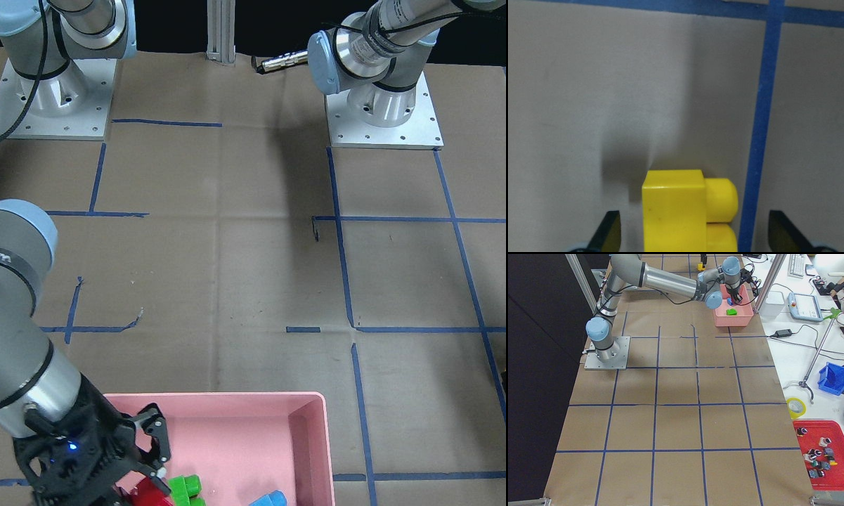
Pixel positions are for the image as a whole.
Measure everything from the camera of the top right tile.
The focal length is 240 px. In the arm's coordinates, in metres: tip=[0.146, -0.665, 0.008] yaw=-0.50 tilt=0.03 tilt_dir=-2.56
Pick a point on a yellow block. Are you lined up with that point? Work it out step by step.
Yellow block: pixel (681, 215)
Going straight down, the gripper lands at: (696, 213)
Gap right in the picture ~ -0.009 m
Gap up in the picture ~ 0.009 m
Picture right, in the arm's axes = (cos(yaw), sin(yaw)) = (cos(-0.50), sin(-0.50)) = (0.878, -0.479)
Picture up, in the arm's axes = (-sin(yaw), cos(yaw)) = (0.479, 0.878)
Move = gap right * picture right + gap up * picture up = -0.009 * (0.878, -0.479) + 0.009 * (0.479, 0.878) = (-0.004, 0.012) m
Target = tip + move = (0.146, -0.665) + (-0.004, 0.012) = (0.142, -0.653) m
Distance to move = sqrt((-0.004)**2 + 0.012**2) = 0.013 m
Lined up (within 0.02 m)? 0.013 < 0.02, so yes
